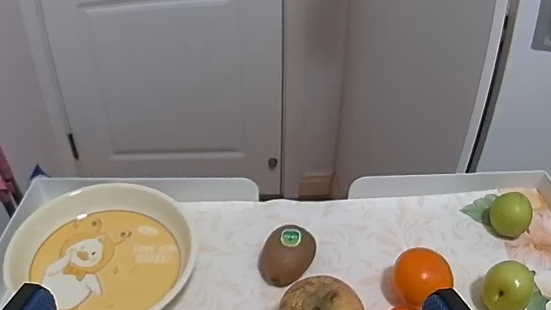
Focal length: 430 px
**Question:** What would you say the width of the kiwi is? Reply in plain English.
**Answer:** Around 4.6 cm, I'd say.

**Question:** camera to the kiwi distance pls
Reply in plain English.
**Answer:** About 38.4 cm.

